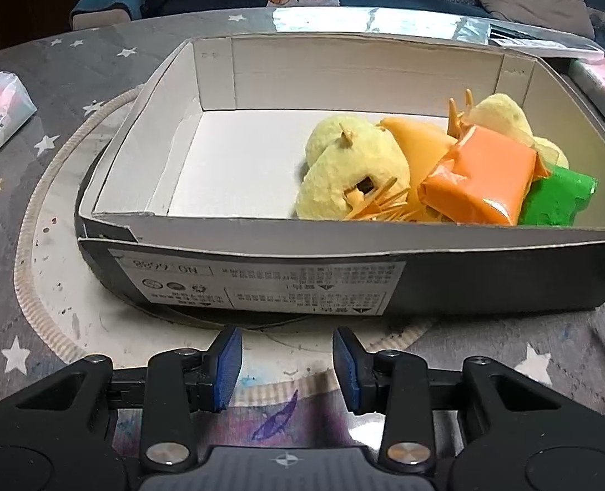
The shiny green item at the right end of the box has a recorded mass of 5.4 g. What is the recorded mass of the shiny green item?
5.4 g
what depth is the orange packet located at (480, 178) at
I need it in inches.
6.8
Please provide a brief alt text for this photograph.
Open box holding plush toys and colourful packets
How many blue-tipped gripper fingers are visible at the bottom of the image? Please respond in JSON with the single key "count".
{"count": 2}
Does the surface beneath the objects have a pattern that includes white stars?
Yes, white stars are visible on the grey surface.
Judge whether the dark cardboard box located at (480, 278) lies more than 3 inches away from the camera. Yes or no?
yes
